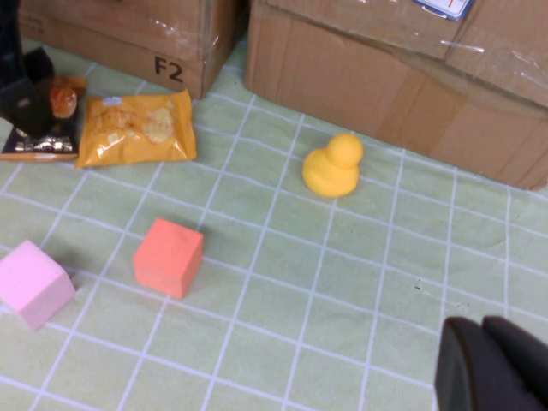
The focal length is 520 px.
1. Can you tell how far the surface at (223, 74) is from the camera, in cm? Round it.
About 49cm from the camera.
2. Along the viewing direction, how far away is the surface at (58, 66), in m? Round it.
The surface at (58, 66) sits about 0.46m away.
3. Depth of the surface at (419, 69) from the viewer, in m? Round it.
0.40m from the camera.
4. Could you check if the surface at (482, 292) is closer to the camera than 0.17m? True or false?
False.
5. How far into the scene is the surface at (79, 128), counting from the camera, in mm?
424mm, roughly.
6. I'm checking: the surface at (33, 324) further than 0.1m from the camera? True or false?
True.
